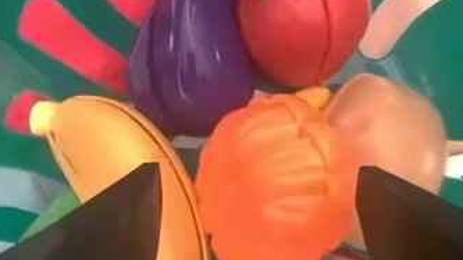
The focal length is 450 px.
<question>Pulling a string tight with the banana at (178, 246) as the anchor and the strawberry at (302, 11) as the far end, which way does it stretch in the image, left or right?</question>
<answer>Right.</answer>
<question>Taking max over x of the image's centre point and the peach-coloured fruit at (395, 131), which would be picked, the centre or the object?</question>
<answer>The object.</answer>
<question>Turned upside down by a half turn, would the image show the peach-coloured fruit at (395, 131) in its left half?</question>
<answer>Yes.</answer>
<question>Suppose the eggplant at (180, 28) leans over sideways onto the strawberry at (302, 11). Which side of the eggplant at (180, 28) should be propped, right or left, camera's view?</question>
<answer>Right.</answer>
